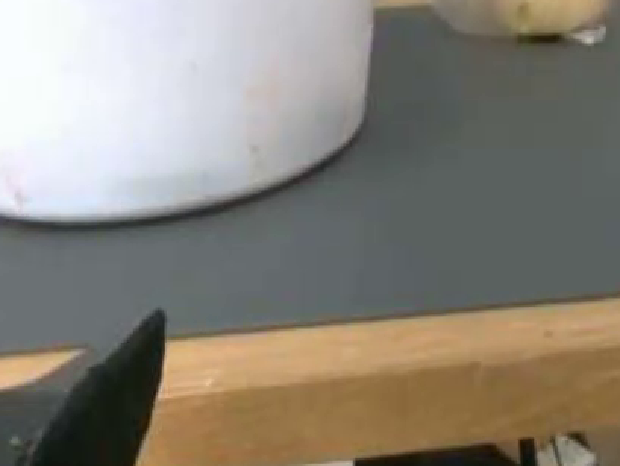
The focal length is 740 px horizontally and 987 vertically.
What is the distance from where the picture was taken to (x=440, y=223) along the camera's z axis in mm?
273

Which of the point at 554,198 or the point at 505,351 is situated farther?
the point at 554,198

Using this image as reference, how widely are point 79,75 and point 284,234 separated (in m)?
0.080

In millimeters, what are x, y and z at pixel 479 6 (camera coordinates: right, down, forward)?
(106, -104, 462)

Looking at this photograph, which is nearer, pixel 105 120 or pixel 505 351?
pixel 505 351

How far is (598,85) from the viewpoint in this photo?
1.263 ft

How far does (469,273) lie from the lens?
9.55 inches

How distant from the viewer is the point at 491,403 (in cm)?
21.4

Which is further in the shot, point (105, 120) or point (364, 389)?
point (105, 120)

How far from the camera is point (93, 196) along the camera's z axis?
0.285 m

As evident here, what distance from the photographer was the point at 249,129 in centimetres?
29.0

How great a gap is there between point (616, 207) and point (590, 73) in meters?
0.153

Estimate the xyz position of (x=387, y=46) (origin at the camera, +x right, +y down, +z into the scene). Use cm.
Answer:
(5.2, -9.0, 49.6)

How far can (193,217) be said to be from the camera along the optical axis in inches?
11.72

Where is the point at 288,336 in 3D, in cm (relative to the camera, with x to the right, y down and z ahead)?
(-0.6, 2.4, 22.6)

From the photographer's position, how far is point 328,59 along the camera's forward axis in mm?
308

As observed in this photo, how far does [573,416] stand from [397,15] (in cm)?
38.5

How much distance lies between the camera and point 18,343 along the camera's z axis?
0.236m

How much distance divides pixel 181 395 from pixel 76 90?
9.9 cm

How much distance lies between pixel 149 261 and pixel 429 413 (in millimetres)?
111

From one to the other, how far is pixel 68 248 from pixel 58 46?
0.056 metres
